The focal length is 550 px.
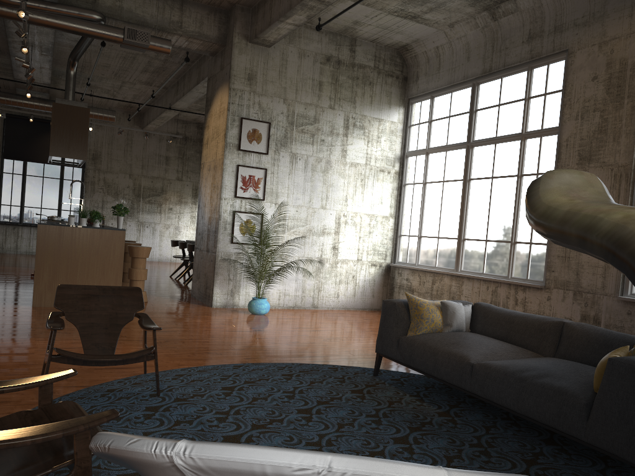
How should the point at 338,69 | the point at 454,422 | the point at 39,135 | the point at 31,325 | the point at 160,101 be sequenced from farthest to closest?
1. the point at 39,135
2. the point at 160,101
3. the point at 338,69
4. the point at 31,325
5. the point at 454,422

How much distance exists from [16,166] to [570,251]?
1711 centimetres

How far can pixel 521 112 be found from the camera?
28.1 ft

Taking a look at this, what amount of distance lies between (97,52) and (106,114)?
9.75ft

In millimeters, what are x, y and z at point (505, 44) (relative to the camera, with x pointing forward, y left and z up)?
(8841, -3027, 3402)

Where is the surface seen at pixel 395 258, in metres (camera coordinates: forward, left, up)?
(11.30, -1.60, -0.06)

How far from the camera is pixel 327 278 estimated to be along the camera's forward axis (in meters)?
10.7

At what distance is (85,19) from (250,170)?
3.48m

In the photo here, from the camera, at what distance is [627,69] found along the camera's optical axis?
6949 millimetres

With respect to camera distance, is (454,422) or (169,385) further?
(169,385)

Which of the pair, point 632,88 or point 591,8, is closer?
point 632,88

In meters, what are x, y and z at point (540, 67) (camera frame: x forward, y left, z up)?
(8.28, -3.36, 2.84)

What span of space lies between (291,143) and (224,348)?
16.0ft

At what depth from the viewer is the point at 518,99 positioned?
28.3 feet

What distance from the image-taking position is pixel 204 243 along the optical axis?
33.8 feet

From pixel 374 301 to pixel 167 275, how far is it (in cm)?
649

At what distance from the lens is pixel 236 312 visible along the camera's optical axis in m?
9.32

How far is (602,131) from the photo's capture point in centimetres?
722

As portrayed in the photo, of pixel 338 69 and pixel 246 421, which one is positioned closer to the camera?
pixel 246 421

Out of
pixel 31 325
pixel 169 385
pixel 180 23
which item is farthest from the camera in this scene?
pixel 180 23

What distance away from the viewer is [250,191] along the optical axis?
32.2 ft

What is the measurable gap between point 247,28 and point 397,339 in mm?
6687

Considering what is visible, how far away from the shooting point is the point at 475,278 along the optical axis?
29.9 feet
